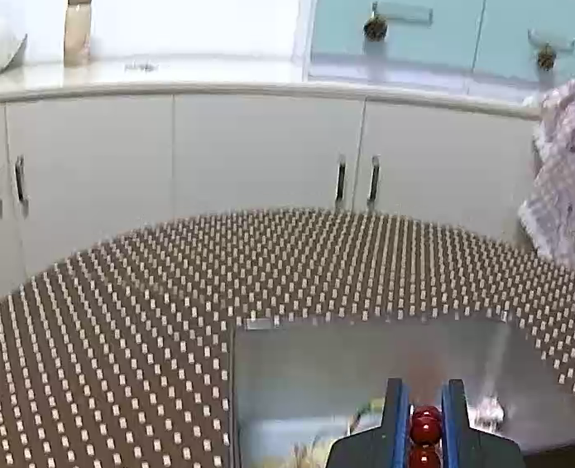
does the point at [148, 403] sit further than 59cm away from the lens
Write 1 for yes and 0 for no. 0
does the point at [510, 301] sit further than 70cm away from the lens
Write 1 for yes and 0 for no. 0
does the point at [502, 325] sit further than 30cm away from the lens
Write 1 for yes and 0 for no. 0
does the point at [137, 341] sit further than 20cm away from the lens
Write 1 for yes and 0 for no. 1
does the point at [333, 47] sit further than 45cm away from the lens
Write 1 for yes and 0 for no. 1
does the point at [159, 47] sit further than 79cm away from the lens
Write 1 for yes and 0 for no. 1
